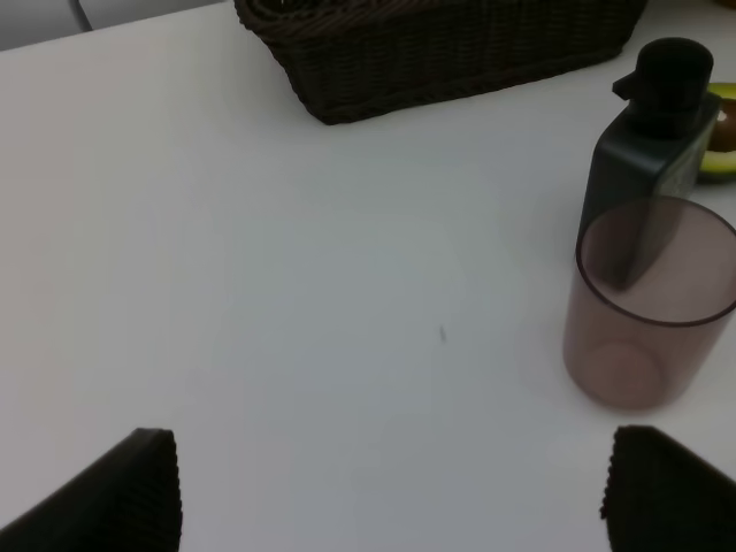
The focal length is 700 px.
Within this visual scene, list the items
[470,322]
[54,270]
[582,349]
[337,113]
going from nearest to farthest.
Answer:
[582,349], [470,322], [54,270], [337,113]

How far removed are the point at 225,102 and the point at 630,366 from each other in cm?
35.1

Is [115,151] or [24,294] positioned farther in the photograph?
[115,151]

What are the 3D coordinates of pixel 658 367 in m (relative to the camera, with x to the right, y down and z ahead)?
(0.130, 0.042, 0.314)

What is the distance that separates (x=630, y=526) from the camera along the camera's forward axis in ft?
0.346

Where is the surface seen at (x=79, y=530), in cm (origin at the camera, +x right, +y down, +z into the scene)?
(-3.3, 3.0, 8.2)

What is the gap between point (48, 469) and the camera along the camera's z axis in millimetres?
367

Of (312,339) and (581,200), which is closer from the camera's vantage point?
(312,339)

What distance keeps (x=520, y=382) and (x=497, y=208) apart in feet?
0.405

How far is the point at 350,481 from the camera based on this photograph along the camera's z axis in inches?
13.83

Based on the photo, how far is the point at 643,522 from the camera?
102 millimetres

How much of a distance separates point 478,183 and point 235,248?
0.541ft

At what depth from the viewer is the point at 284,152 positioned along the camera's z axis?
1.616 feet

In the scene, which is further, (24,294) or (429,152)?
(429,152)

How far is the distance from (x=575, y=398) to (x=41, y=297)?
1.046 feet

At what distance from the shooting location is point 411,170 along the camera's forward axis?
0.474 m

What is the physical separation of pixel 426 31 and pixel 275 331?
0.219m

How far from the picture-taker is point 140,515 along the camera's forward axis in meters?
0.097

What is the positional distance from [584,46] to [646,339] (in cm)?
28.6

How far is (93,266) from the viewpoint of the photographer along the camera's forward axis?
0.443 metres

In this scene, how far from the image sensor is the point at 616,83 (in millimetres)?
339

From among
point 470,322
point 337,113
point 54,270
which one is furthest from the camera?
point 337,113

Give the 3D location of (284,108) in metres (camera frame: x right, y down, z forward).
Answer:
(-0.061, -0.121, 0.519)
